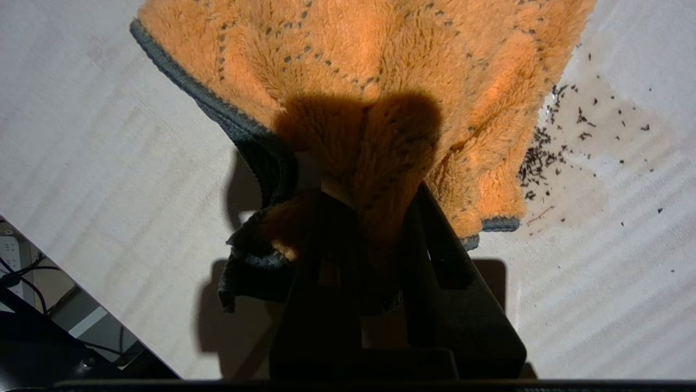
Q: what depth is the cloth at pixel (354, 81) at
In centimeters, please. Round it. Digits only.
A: 10
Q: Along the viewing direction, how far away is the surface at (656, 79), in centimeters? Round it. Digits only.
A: 12
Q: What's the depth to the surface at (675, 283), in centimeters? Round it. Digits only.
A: 13
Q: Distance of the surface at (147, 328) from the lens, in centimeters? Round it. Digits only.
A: 14
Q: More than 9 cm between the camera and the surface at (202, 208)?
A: Yep.
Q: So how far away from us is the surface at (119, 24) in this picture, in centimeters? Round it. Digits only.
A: 13
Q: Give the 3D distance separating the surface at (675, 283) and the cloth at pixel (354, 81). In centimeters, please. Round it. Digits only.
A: 14
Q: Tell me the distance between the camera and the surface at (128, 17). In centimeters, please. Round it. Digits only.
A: 13
